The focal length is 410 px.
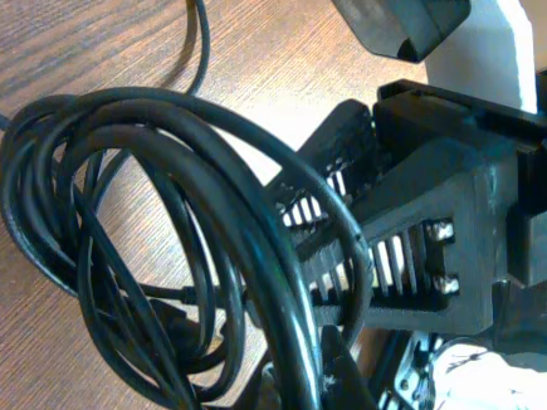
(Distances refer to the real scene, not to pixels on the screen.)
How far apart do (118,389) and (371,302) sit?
177mm

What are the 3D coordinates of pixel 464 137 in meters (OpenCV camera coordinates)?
(0.059, -0.021, 0.120)

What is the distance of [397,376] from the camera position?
34.4cm

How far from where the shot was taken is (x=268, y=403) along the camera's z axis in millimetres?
62

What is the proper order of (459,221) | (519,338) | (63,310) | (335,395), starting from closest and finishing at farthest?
(335,395), (459,221), (63,310), (519,338)

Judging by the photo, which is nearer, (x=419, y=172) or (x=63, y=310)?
(x=419, y=172)

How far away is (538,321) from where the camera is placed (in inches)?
11.22

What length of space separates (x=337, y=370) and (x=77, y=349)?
20.4 cm

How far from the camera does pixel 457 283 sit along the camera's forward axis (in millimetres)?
125

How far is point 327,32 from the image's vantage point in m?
0.377

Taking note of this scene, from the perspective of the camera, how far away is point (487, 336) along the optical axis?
12.63 inches

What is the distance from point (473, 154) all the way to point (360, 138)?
6.3 cm

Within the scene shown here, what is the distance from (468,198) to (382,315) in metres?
0.048

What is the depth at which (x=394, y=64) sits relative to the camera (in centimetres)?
43.6

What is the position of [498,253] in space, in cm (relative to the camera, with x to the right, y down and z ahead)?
(7.1, 1.5, 12.1)

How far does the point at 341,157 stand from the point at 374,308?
0.065 m

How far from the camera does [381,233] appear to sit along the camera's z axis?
0.387 feet

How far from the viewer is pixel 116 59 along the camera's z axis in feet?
0.855

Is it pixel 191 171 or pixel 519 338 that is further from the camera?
pixel 519 338

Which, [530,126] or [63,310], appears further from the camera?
[63,310]

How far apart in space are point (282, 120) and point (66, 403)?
0.235 m

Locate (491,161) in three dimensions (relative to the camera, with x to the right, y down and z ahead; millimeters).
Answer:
(61, -12, 108)

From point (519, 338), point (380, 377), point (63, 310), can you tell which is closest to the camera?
point (63, 310)
